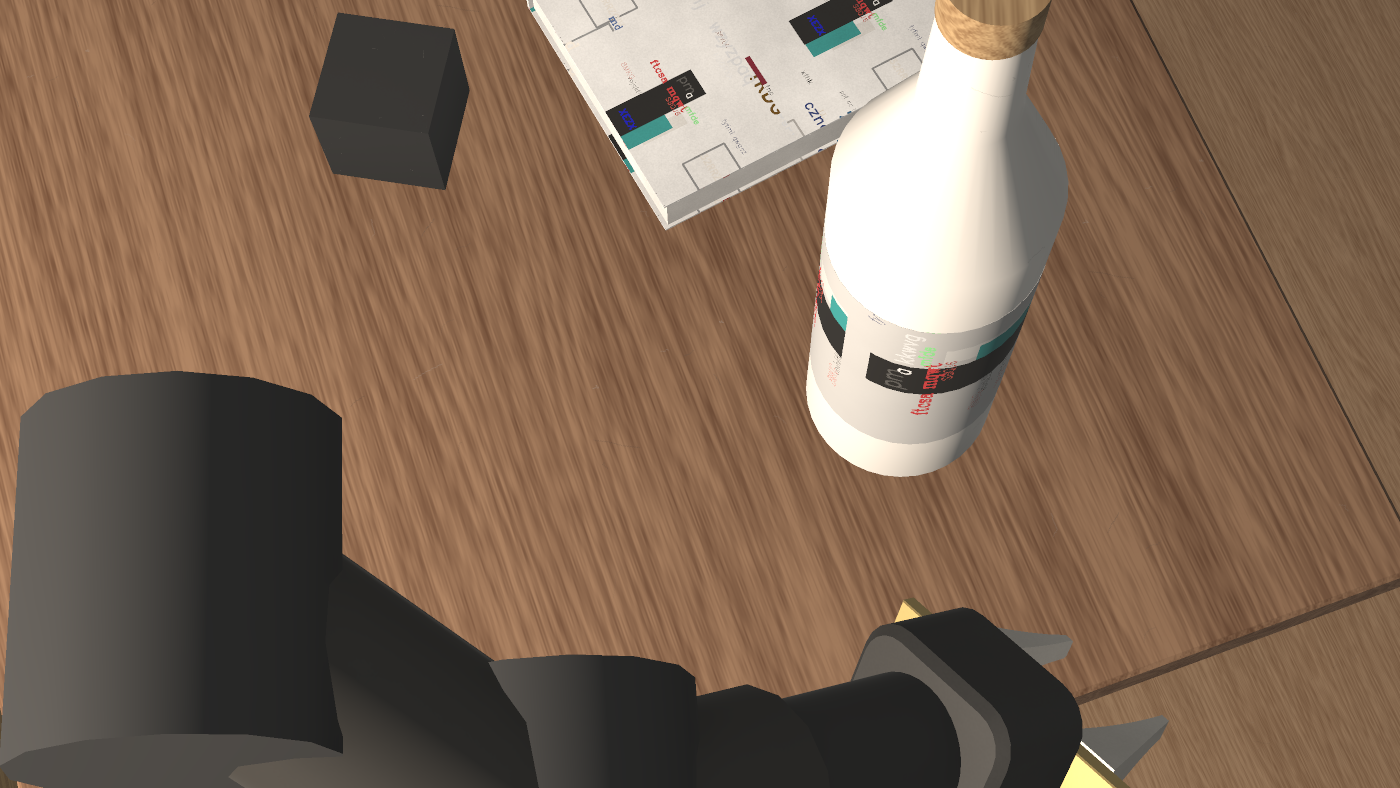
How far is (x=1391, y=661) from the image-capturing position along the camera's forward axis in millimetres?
1634

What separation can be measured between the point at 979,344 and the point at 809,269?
6.63 inches

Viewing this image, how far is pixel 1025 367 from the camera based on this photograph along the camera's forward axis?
0.770 metres

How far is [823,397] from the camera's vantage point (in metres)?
0.724

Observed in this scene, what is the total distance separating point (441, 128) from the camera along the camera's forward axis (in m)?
0.778

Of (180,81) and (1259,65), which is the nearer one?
(180,81)

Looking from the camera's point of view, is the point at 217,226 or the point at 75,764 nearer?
the point at 75,764

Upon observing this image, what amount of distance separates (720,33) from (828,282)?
0.676 feet

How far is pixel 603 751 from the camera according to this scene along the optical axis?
1.476 feet

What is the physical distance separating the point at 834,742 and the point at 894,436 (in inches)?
8.46

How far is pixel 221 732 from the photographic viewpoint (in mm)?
394

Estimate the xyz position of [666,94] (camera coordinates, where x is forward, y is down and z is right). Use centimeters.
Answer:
(79.3, -12.8, -1.4)

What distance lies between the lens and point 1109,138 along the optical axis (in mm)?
808

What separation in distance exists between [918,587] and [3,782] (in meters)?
0.723

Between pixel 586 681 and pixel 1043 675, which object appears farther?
pixel 1043 675

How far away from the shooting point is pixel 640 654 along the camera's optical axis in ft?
2.393

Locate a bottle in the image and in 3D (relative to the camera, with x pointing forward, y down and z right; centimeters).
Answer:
(934,244), at (56.8, -4.6, 7.2)

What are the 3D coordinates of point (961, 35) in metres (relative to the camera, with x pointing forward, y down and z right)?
(0.491, -0.095, 0.069)
